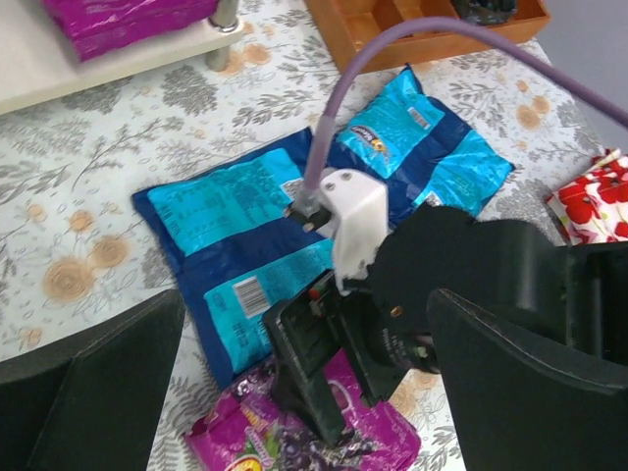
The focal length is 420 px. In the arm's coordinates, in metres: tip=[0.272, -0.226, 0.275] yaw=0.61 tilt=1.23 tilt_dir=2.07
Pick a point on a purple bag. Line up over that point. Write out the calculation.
Purple bag: pixel (249, 437)
Where the gripper would land: (228, 349)
Offset right in the image ≈ 0.017 m
Offset up in the image ≈ -0.067 m
Image right, in the arm's axes = (cos(yaw), sin(yaw)) = (cos(0.61), sin(0.61)) = (0.820, 0.573)
Image up, in the arm's axes = (-sin(yaw), cos(yaw)) = (-0.573, 0.820)
Move = offset right · image right + offset up · image up = 0.017 · (0.820, 0.573) + (-0.067) · (-0.573, 0.820) = (0.052, -0.045) m
New position = tip + move = (0.272, -0.226) + (0.052, -0.045) = (0.324, -0.271) m
Distance to move = √(0.052² + (-0.045)²) = 0.069 m
Lined up to begin with (within 0.02 m)? 0.069 ≥ 0.02, so no
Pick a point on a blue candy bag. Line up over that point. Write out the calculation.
Blue candy bag: pixel (408, 142)
Where the gripper would land: (228, 349)
Offset right in the image ≈ 0.176 m
Offset up in the image ≈ 0.221 m
Image right, in the arm's axes = (cos(yaw), sin(yaw)) = (cos(0.61), sin(0.61)) = (0.820, 0.573)
Image up, in the arm's axes = (-sin(yaw), cos(yaw)) = (-0.573, 0.820)
Move = offset right · image right + offset up · image up = 0.176 · (0.820, 0.573) + 0.221 · (-0.573, 0.820) = (0.018, 0.282) m
New position = tip + move = (0.272, -0.226) + (0.018, 0.282) = (0.290, 0.056) m
Distance to move = √(0.018² + 0.282²) = 0.283 m
Lined up to begin with (within 0.02 m)? 0.283 ≥ 0.02, so no
